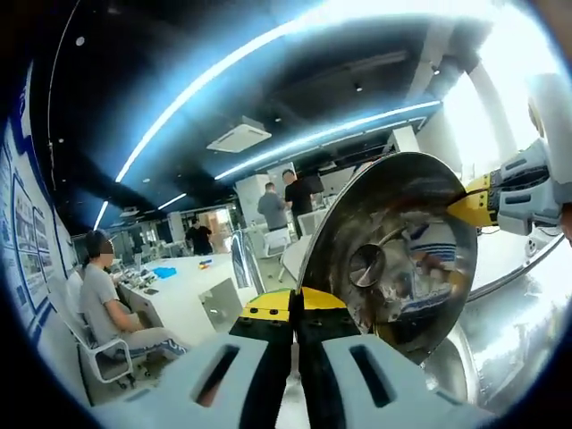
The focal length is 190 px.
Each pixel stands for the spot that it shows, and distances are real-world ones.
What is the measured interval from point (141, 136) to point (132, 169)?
116.7 centimetres

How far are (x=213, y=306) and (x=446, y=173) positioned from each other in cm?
219.0

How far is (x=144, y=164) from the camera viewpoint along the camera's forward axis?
2.969 meters

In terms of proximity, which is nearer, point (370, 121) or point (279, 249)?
point (279, 249)

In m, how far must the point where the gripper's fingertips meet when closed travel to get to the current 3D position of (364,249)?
0.071

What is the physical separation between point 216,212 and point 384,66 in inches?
217.95

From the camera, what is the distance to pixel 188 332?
0.932 m

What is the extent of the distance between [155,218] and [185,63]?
555.7 cm

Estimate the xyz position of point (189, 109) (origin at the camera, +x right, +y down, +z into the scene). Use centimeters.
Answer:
(-150.6, -139.2, 221.5)

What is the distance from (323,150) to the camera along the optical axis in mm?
5457

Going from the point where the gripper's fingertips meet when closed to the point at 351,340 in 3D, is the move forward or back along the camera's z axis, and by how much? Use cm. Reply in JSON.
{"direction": "back", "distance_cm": 6.9}

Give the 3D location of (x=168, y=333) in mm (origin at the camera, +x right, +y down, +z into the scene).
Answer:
(-780, 817, 787)

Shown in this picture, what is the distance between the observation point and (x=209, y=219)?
5265 millimetres

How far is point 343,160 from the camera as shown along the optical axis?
5.985 metres

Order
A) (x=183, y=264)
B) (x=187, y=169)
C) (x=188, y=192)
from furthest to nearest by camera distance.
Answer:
(x=188, y=192) → (x=187, y=169) → (x=183, y=264)

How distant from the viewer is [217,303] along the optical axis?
1.669 m

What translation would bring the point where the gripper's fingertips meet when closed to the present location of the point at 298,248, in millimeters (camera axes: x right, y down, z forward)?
(34, 168, 812)

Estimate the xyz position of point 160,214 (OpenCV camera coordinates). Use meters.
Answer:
(-4.484, 0.353, 5.313)

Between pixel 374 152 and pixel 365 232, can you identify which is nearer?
pixel 365 232

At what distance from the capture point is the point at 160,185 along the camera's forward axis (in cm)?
421.0

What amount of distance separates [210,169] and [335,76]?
368.8 centimetres

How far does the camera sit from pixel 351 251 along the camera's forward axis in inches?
5.77

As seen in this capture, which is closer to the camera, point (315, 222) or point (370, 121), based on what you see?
point (315, 222)

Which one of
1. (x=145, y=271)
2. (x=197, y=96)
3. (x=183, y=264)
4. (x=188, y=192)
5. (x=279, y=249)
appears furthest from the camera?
(x=188, y=192)

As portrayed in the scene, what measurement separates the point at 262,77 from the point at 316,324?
2.792 meters

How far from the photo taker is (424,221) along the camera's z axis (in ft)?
0.477

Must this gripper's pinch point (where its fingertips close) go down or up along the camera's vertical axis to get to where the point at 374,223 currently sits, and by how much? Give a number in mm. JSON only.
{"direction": "up", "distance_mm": 34}
